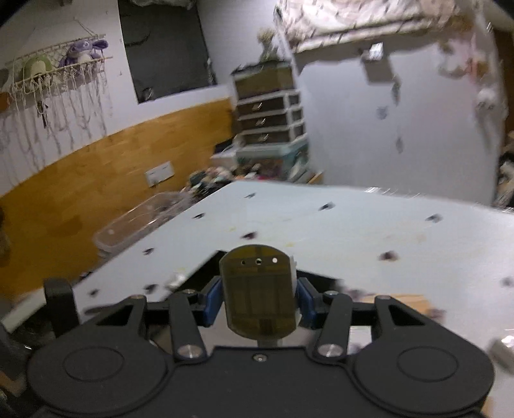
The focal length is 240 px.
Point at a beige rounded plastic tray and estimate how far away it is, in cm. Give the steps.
Location: (258, 295)
Endpoints: (254, 244), (266, 341)
Apparent size = sqrt((266 - 254)**2 + (341 - 244)**2) = 98 px
Real size ~ 5.0 cm
Depth = focal length * real size / apparent size = 240 * 5.0 / 98 = 12.2 cm
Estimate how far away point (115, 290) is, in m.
0.435
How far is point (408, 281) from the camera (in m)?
0.307
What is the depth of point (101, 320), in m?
0.065
